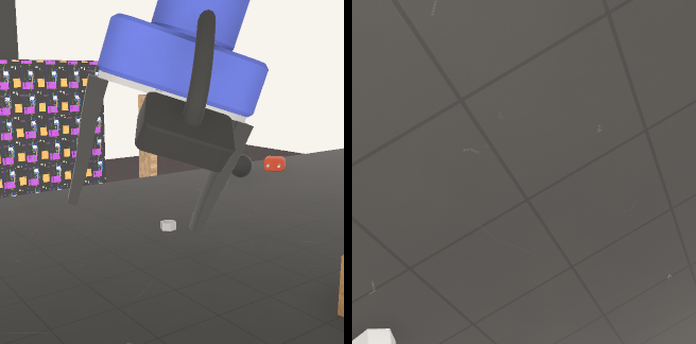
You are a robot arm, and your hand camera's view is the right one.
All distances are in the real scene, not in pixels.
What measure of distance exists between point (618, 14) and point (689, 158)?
8.0 centimetres

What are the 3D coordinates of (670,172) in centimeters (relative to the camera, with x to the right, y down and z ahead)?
(6.2, 0.0, 19.0)

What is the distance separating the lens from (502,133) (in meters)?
0.150

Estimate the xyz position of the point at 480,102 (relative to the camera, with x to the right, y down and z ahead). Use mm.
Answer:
(-14, -22, 139)

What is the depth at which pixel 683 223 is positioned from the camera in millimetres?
217

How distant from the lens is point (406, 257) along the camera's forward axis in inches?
6.70

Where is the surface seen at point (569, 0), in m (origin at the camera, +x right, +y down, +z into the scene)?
(0.014, -0.051, 0.128)

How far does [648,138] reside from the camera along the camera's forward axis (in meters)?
0.174

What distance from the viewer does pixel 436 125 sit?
0.457ft

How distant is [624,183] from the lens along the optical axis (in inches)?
7.29

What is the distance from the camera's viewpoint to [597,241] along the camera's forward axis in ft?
0.667

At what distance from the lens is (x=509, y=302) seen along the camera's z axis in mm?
210

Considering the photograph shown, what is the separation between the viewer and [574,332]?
24.5 cm
